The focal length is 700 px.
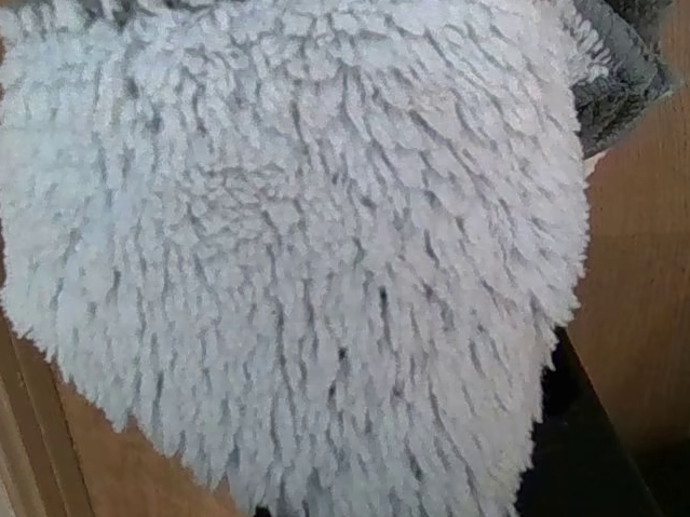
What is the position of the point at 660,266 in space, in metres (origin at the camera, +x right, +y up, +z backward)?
(0.217, -0.005, -0.479)

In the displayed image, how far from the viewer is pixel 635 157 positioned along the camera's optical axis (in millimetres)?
453

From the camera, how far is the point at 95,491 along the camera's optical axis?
592 millimetres

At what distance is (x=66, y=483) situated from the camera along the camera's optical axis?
56.3 cm

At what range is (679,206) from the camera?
462 mm

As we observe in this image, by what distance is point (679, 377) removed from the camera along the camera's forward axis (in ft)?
1.673

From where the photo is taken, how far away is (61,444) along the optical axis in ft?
1.834

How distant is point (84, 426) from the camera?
56.9 cm

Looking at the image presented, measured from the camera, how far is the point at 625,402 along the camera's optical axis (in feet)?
1.714

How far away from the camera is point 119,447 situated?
57.1cm
